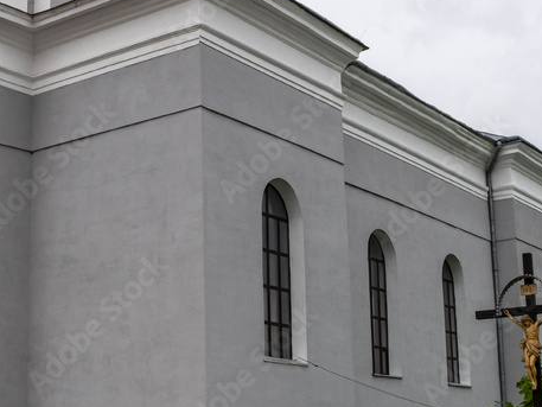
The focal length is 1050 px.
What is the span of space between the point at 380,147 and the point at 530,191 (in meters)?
7.55

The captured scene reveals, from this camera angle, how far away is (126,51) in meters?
17.9

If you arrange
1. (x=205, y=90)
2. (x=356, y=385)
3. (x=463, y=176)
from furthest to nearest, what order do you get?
(x=463, y=176) → (x=356, y=385) → (x=205, y=90)

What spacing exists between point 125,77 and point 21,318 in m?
4.55

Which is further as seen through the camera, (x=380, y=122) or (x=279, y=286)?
(x=380, y=122)

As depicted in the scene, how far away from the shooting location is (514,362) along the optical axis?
1032 inches

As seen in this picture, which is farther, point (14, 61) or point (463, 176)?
point (463, 176)

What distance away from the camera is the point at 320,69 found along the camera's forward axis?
20.2 meters

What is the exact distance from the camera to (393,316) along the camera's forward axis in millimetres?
22630

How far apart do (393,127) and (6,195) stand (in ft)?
30.9

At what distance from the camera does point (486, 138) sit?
27234 millimetres

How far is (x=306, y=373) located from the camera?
59.3 feet

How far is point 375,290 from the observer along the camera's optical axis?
22539mm

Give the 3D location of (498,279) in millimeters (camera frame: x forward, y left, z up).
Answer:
(27271, -5675, -1892)

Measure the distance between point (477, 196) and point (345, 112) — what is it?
22.2 feet

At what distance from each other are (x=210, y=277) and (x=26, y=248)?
3.91 meters

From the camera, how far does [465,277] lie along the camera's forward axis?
2568 centimetres

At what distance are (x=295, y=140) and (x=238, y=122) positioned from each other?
168 centimetres

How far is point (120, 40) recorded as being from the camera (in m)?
18.1

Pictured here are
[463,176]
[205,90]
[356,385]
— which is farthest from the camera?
[463,176]

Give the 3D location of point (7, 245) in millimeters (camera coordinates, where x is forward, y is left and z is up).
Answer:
(17937, 4567, -727)

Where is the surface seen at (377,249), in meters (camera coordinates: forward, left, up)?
(22.98, -2.27, -0.98)

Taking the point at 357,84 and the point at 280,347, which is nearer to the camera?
the point at 280,347
